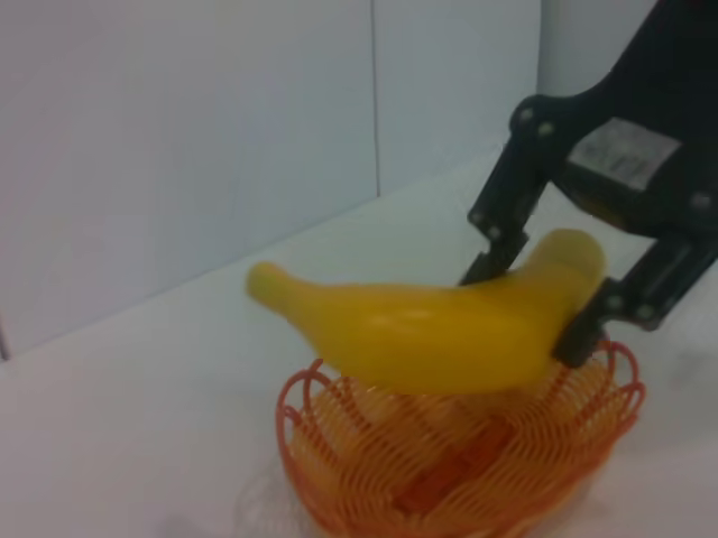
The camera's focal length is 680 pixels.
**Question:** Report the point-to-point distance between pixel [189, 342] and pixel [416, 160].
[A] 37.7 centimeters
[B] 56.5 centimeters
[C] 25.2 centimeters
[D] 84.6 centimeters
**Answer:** A

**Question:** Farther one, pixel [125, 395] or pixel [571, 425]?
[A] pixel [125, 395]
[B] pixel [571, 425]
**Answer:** A

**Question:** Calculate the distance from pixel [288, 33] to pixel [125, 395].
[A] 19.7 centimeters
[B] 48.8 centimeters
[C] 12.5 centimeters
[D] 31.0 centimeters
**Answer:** D

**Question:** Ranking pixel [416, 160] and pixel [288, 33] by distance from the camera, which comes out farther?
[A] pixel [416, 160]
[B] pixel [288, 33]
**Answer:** A

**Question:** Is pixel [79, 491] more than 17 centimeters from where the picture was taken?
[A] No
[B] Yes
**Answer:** B

